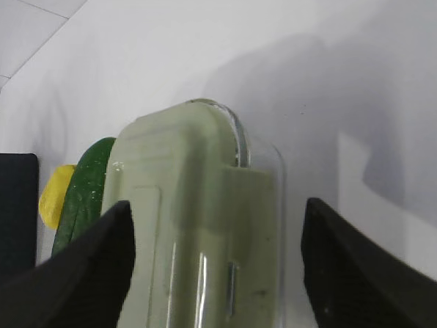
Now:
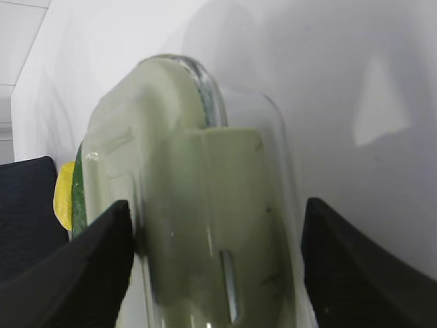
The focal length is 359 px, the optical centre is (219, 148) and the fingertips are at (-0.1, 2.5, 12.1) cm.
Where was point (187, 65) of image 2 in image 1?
[229, 114]
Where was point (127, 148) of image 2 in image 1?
[161, 167]
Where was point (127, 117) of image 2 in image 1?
[168, 142]
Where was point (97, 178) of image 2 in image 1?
[118, 186]
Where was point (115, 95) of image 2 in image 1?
[156, 120]
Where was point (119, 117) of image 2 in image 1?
[157, 139]
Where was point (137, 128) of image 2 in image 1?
[177, 153]
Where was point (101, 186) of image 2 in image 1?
[122, 193]
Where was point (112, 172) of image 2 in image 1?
[138, 183]
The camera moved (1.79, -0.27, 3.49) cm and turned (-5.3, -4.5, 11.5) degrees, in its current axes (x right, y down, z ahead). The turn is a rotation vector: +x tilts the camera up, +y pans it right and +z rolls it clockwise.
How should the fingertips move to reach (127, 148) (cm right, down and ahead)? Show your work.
Match in image 1: (161, 167)
Lens distortion: small
Without the rotation = (161, 167) rotated by (5.3, 4.5, -11.5) degrees = (191, 142)
Shift in x = 191 - 127 = 64 px
Pixels from centre = 191 - 219 = -28 px
Depth = (focal length · move right - pixels from centre · move ahead) / shift = (359 · 1.79 - (-28) · 3.49) / 64 = (642.61 - (-97.72)) / 64 = 740.33 / 64 = 11.6 cm
Right of the camera = (x - centre x) · depth / focal length = (127 - 219) · 11.6 / 359 = -3.0 cm
Down from the camera = (y - centre y) · depth / focal length = (148 - 148) · 11.6 / 359 = 0.0 cm
Offset = (right, down, depth) - fingertips = (-3.0, 0.0, 11.6) - (-0.1, 2.5, 12.1) = (-2.9, -2.5, -0.5) cm
Between the fingers? no
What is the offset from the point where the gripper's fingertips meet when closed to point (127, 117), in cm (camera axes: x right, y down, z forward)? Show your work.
Match in image 1: (168, 142)
Lens distortion: small
Without the rotation = (168, 142) rotated by (5.3, 4.5, -11.5) degrees = (193, 116)
Shift in x = 193 - 127 = 66 px
Pixels from centre = 193 - 219 = -26 px
Depth = (focal length · move right - pixels from centre · move ahead) / shift = (359 · 1.79 - (-26) · 3.49) / 66 = (642.61 - (-90.74)) / 66 = 733.35 / 66 = 11.1 cm
Right of the camera = (x - centre x) · depth / focal length = (127 - 219) · 11.1 / 359 = -2.8 cm
Down from the camera = (y - centre y) · depth / focal length = (117 - 148) · 11.1 / 359 = -1.0 cm
Offset = (right, down, depth) - fingertips = (-2.8, -1.0, 11.1) - (-0.1, 2.5, 12.1) = (-2.7, -3.5, -1.0) cm
Between the fingers? no
